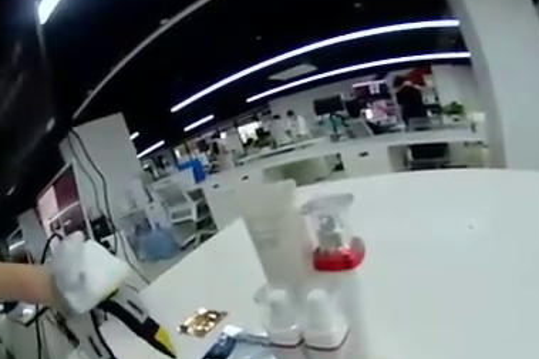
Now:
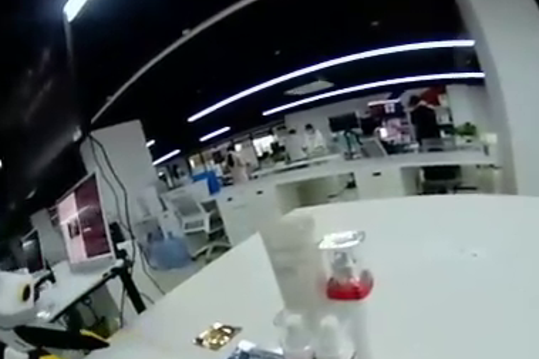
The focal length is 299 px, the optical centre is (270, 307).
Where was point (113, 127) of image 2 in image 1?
[95, 121]
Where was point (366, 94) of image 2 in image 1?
[350, 77]
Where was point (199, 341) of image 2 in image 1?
[184, 328]
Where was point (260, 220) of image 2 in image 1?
[248, 205]
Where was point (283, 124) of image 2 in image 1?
[268, 110]
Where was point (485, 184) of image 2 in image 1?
[474, 162]
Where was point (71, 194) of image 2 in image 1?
[50, 188]
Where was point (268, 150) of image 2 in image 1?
[252, 136]
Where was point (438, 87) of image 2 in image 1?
[423, 68]
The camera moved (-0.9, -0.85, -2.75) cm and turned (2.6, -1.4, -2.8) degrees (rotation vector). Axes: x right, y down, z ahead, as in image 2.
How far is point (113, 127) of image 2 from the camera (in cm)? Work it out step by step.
In image 1: (95, 121)
Lens distortion: too large to triangulate
Estimated depth ≈ 369.4 cm
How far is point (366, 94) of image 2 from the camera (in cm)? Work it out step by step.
In image 1: (350, 77)
Lens distortion: too large to triangulate
Estimated depth ≈ 404.7 cm
